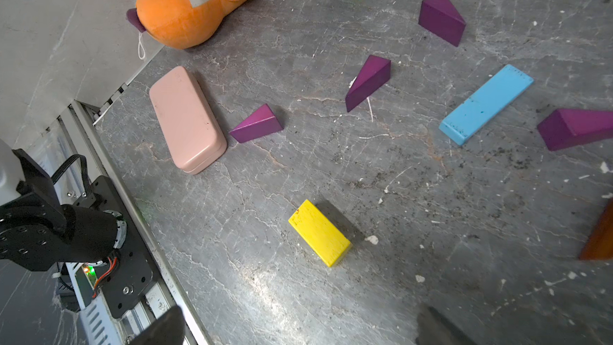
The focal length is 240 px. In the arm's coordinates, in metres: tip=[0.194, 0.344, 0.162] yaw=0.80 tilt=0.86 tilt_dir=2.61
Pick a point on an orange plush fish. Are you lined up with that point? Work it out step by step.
Orange plush fish: at (185, 1)
Going straight down, the gripper lands at: (347, 294)
Gap right in the image: about -0.195 m
Gap up in the image: about 0.350 m
Image right, in the arm's axes = (cos(yaw), sin(yaw)) = (cos(0.80), sin(0.80)) = (0.697, 0.717)
Image up, in the arm's axes = (-sin(yaw), cos(yaw)) = (-0.717, 0.697)
Move = gap right * image right + gap up * image up = -0.195 * (0.697, 0.717) + 0.350 * (-0.717, 0.697) = (-0.387, 0.104) m
New position = tip + move = (0.194, 0.344) + (-0.387, 0.104) = (-0.193, 0.448) m
Length of the move = sqrt((-0.387)^2 + 0.104^2) = 0.401 m
Lined up (within 0.02 m)? 0.401 >= 0.02, so no
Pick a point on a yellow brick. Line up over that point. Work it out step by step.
Yellow brick: at (311, 224)
Going straight down, the gripper lands at: (347, 294)
Gap right in the image: about -0.028 m
Gap up in the image: about 0.059 m
Image right, in the arm's axes = (cos(yaw), sin(yaw)) = (cos(0.80), sin(0.80)) = (0.697, 0.717)
Image up, in the arm's axes = (-sin(yaw), cos(yaw)) = (-0.717, 0.697)
Move = gap right * image right + gap up * image up = -0.028 * (0.697, 0.717) + 0.059 * (-0.717, 0.697) = (-0.062, 0.021) m
New position = tip + move = (0.194, 0.344) + (-0.062, 0.021) = (0.132, 0.365) m
Length of the move = sqrt((-0.062)^2 + 0.021^2) = 0.065 m
Lined up to begin with (within 0.02 m)? 0.065 >= 0.02, so no
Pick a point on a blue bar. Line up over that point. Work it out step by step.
Blue bar: at (510, 81)
Going straight down, the gripper lands at: (347, 294)
Gap right in the image: about 0.174 m
Gap up in the image: about 0.186 m
Image right, in the arm's axes = (cos(yaw), sin(yaw)) = (cos(0.80), sin(0.80)) = (0.697, 0.717)
Image up, in the arm's axes = (-sin(yaw), cos(yaw)) = (-0.717, 0.697)
Move = gap right * image right + gap up * image up = 0.174 * (0.697, 0.717) + 0.186 * (-0.717, 0.697) = (-0.012, 0.254) m
New position = tip + move = (0.194, 0.344) + (-0.012, 0.254) = (0.182, 0.598) m
Length of the move = sqrt((-0.012)^2 + 0.254^2) = 0.254 m
Lined up to begin with (within 0.02 m)? 0.254 >= 0.02, so no
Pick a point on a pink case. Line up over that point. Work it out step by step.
Pink case: at (190, 128)
Going straight down, the gripper lands at: (347, 294)
Gap right in the image: about -0.192 m
Gap up in the image: about 0.187 m
Image right, in the arm's axes = (cos(yaw), sin(yaw)) = (cos(0.80), sin(0.80)) = (0.697, 0.717)
Image up, in the arm's axes = (-sin(yaw), cos(yaw)) = (-0.717, 0.697)
Move = gap right * image right + gap up * image up = -0.192 * (0.697, 0.717) + 0.187 * (-0.717, 0.697) = (-0.268, -0.007) m
New position = tip + move = (0.194, 0.344) + (-0.268, -0.007) = (-0.074, 0.337) m
Length of the move = sqrt((-0.268)^2 + (-0.007)^2) = 0.268 m
Lined up to begin with (within 0.02 m)? 0.268 >= 0.02, so no
